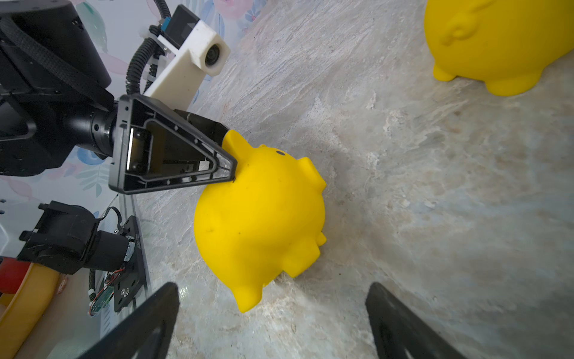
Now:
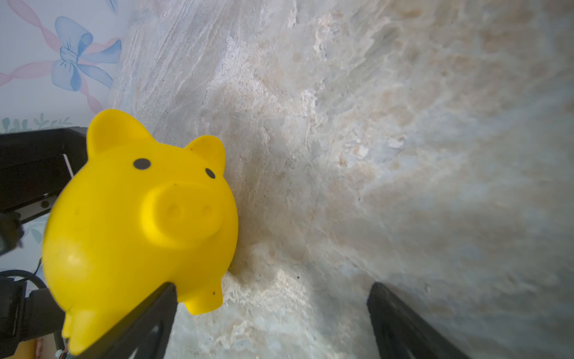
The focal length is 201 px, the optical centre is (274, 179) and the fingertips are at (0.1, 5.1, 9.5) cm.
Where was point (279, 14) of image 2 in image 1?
[361, 97]
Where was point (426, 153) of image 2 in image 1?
[448, 215]
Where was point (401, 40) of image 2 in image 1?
[445, 143]
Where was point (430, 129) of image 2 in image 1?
[453, 202]
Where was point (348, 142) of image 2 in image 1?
[396, 195]
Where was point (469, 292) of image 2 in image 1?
[461, 305]
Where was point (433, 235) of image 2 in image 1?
[444, 266]
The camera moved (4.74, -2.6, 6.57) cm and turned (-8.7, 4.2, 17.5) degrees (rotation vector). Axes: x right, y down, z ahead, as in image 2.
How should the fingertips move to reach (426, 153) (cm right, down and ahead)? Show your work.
In image 1: (448, 215)
Lens distortion: small, but non-square pixels can throw off triangulation
Depth ≈ 9.8 cm
Right of the camera = (x - centre x) × depth / focal length = (426 - 274) × 9.8 / 201 = 7.4 cm
Down from the camera = (y - centre y) × depth / focal length = (153 - 179) × 9.8 / 201 = -1.3 cm
From the fingertips = (right, down, depth) - fingertips = (7.4, -1.3, 9.8) - (0.1, 5.1, 9.5) = (7.3, -6.4, 0.3) cm
Would closing now pinch that exact spot? no
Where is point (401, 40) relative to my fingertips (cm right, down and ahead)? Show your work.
In image 1: (445, 143)
Lens distortion: small, but non-square pixels can throw off triangulation
Depth ≈ 11.2 cm
Right of the camera ≈ 7.1 cm
Down from the camera ≈ -7.2 cm
From the fingertips = (right, down, depth) - fingertips = (7.1, -7.2, 11.2) - (0.1, 5.1, 9.5) = (7.0, -12.3, 1.7) cm
Would closing now pinch that exact spot? no
